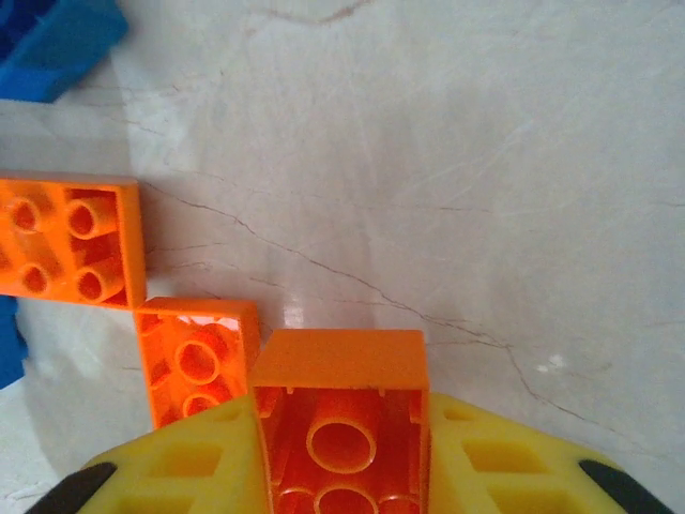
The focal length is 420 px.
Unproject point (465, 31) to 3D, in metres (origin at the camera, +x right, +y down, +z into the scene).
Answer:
(0.028, -0.049, 0.090)

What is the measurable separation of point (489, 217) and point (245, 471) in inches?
2.93

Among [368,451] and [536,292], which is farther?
[536,292]

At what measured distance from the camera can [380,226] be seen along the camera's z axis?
10.5cm

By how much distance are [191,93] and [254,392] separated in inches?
3.02

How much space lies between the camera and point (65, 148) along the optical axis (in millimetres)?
119

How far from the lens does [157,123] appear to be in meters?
0.11

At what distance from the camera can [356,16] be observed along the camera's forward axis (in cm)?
9.4

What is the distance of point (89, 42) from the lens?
0.10 metres

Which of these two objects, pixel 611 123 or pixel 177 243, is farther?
pixel 177 243

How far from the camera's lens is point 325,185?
0.11 metres

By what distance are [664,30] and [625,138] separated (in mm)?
21

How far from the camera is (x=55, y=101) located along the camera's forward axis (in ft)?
0.36

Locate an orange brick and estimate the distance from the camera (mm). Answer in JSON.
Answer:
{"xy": [339, 387], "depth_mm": 73}

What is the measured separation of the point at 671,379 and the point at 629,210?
0.141ft

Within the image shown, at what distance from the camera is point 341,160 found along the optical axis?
0.10 meters

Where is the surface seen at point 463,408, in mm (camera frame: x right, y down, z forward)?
(24, 29, 80)
